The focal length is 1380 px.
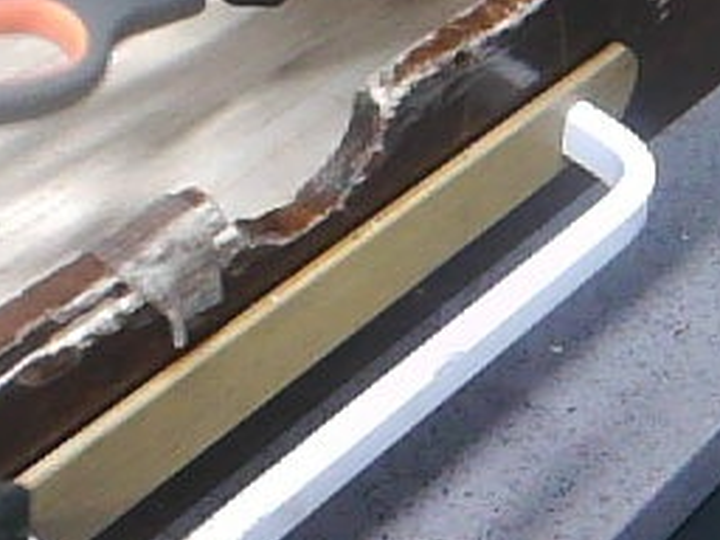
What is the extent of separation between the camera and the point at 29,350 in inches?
9.05

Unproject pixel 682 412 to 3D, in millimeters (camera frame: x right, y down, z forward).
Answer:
(102, 45, 433)

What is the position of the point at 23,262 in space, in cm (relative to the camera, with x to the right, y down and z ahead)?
(-7.9, -0.2, 33.0)

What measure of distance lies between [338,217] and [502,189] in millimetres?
49

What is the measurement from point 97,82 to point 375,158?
10.2 cm

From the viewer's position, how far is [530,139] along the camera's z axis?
0.990ft

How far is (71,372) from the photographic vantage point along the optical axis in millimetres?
237

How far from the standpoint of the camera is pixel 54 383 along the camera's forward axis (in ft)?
0.773

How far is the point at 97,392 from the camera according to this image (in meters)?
0.244

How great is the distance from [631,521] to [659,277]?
0.324ft

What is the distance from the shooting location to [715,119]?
52.5 cm

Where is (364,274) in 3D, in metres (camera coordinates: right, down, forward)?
(0.001, 0.001, 0.279)

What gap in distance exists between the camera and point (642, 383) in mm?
442

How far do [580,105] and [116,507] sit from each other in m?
0.134

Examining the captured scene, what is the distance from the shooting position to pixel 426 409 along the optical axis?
0.870 ft

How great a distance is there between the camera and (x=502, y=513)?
0.412 metres

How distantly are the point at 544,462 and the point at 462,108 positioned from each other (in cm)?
17.3
